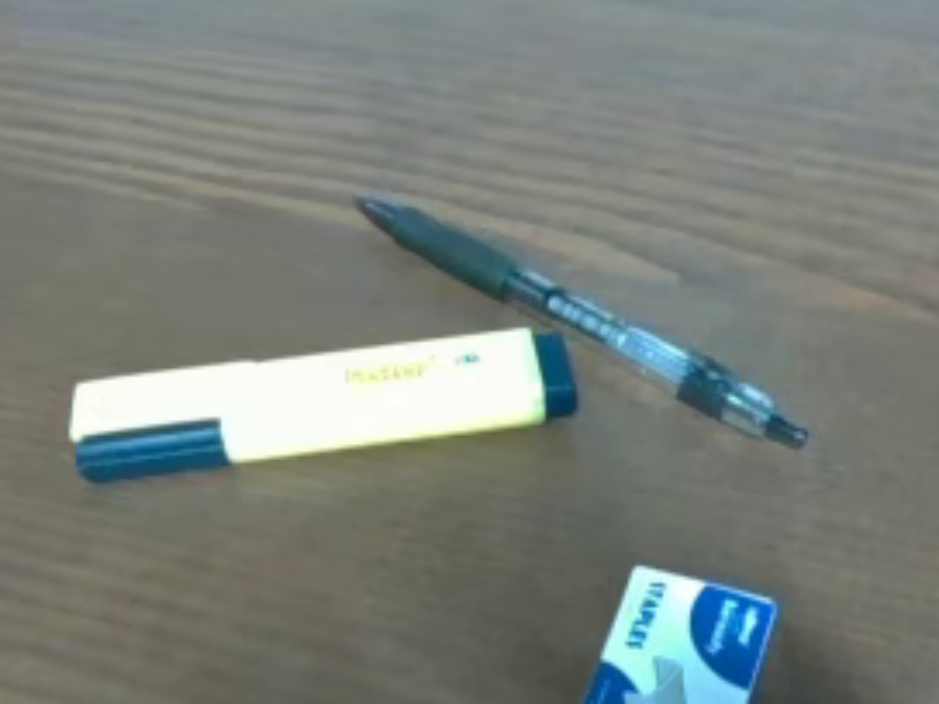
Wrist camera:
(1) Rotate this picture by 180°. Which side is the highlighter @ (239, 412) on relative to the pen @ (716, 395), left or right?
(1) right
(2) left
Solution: (1) right
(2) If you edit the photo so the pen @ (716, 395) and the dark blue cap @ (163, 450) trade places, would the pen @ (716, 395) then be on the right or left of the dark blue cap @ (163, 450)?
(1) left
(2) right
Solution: (1) left
